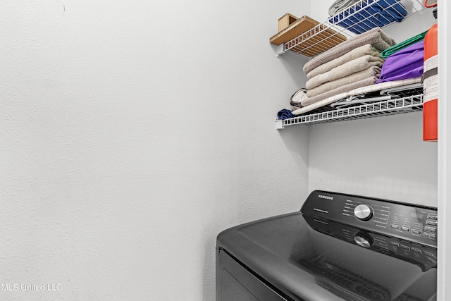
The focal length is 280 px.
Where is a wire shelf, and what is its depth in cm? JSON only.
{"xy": [359, 112], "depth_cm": 103.9}
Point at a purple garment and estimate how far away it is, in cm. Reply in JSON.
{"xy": [404, 64], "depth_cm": 86.8}
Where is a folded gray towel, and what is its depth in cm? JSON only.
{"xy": [351, 45], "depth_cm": 102.9}
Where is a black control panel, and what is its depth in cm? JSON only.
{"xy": [375, 216], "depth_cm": 99.9}
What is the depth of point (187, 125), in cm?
110.0
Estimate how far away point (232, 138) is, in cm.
121.3
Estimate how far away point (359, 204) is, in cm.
105.9
